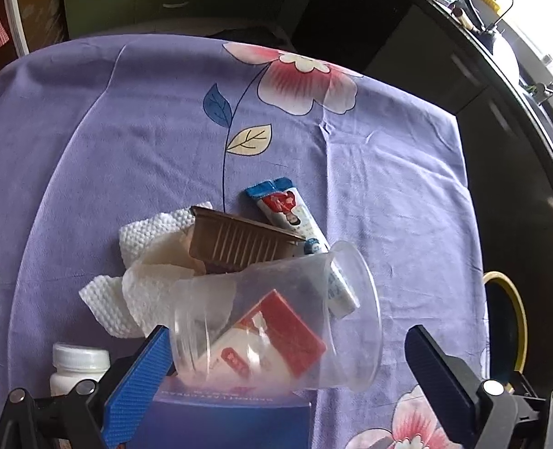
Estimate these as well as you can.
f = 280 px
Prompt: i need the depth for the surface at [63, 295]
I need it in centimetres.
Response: 16 centimetres or so.

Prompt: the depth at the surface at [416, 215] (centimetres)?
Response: The camera is 28 centimetres from the surface at [416, 215].

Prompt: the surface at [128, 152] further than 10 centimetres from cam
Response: Yes.

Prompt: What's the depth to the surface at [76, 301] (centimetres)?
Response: 16 centimetres, roughly.

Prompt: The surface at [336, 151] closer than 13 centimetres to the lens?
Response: No.

